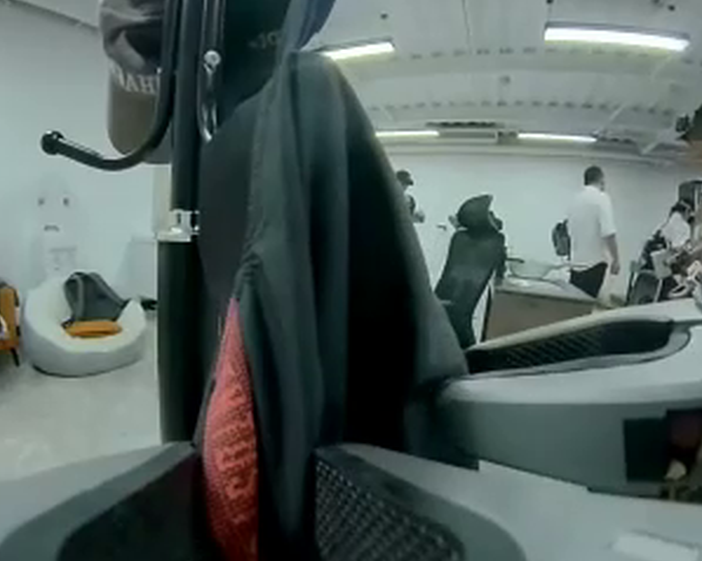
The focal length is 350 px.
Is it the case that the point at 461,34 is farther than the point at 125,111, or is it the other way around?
the point at 461,34

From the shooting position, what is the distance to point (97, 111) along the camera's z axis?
2330 millimetres

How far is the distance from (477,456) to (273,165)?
119 mm

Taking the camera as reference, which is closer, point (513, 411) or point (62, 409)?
point (513, 411)

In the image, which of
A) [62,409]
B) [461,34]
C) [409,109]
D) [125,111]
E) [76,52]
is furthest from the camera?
[409,109]

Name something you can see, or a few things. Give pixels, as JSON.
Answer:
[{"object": "cloth", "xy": [299, 292]}]

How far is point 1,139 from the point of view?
1614mm

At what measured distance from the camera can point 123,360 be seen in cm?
195.4

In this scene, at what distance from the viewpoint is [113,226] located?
2589 mm

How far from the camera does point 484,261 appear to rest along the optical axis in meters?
1.76

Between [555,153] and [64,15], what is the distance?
5.86 m

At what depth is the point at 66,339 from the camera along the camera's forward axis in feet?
5.61

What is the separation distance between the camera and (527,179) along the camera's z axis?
4.77 meters

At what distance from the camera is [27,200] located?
72.90 inches

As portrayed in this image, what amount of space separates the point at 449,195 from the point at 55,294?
481.9 cm

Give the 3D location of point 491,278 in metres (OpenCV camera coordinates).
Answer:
(0.730, -0.011, 1.852)

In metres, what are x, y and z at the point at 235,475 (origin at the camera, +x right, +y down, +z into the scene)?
(-0.032, 0.060, 0.095)

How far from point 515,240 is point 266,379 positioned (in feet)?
17.24
